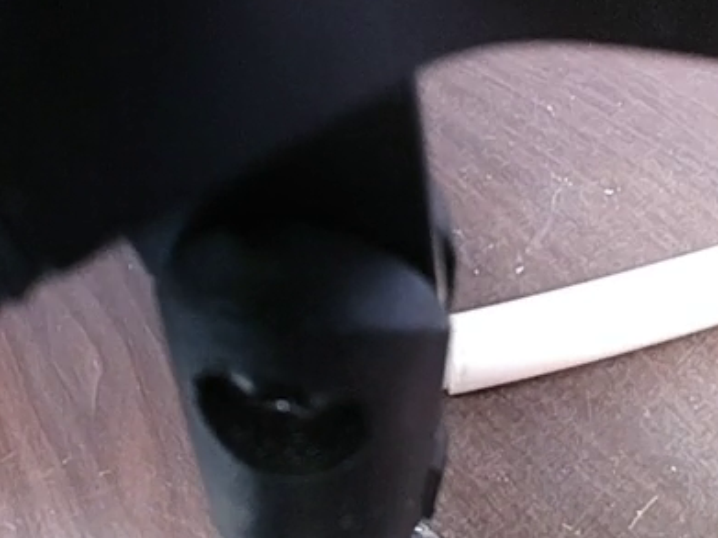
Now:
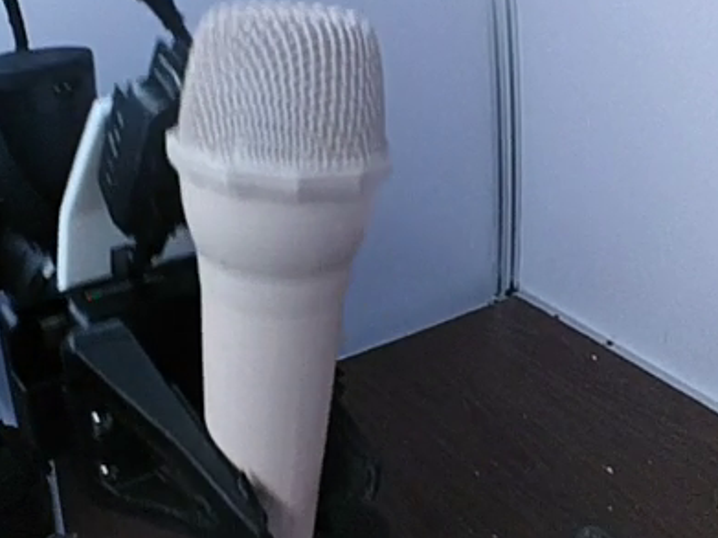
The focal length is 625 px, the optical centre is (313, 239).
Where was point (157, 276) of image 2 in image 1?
moved
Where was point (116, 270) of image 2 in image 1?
moved
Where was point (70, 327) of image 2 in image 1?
moved
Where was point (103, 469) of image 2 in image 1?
moved
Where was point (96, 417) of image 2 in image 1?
moved
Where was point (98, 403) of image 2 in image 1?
moved
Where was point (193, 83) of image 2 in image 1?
moved
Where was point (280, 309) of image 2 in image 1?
moved
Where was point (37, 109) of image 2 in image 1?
moved
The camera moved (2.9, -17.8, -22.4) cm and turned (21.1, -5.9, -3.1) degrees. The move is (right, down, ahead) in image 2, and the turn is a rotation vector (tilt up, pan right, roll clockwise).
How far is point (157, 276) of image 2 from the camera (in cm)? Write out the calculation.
In image 1: it moved, so can't triangulate
Depth by eye ≈ 20.5 cm
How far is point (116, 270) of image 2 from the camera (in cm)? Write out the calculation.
In image 1: it moved, so can't triangulate
Depth by eye ≈ 20.0 cm
